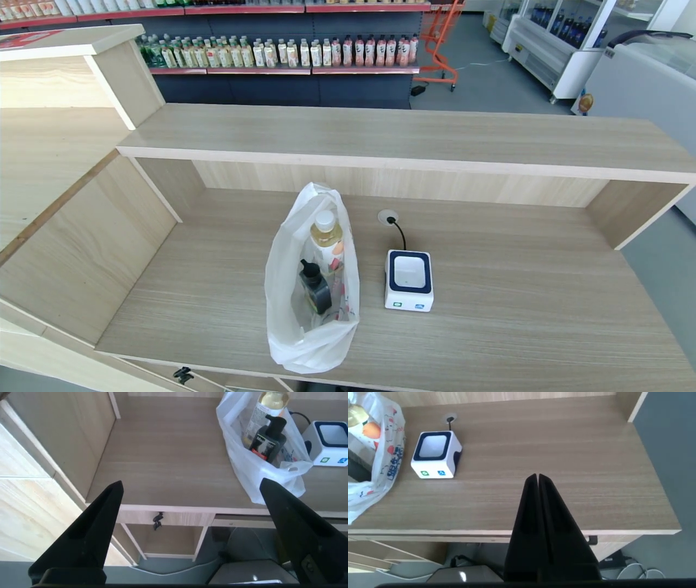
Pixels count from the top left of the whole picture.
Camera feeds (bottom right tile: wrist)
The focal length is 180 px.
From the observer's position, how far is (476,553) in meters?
1.045

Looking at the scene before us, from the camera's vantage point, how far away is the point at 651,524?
37.5cm

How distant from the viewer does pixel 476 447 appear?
0.520 m

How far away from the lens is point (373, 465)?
1.450ft

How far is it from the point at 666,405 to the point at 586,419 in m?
1.663

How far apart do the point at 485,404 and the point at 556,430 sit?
285 millimetres

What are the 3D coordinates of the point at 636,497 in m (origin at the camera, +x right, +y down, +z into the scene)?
(0.264, 0.020, 0.407)

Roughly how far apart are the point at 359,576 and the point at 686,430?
2.554m

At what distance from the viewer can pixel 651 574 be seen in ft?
3.115

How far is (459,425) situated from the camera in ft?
1.895

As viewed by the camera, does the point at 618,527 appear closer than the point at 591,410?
Yes

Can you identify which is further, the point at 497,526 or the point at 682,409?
the point at 682,409

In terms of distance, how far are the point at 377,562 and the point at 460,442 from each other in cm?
94.2

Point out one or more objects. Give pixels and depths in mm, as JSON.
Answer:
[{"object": "scanner", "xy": [435, 454], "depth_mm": 438}]

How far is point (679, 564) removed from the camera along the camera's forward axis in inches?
38.03

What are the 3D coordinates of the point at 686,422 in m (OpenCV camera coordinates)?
(1.416, -0.562, 1.520)

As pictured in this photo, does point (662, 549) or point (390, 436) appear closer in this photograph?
point (390, 436)

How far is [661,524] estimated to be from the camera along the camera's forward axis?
0.374m
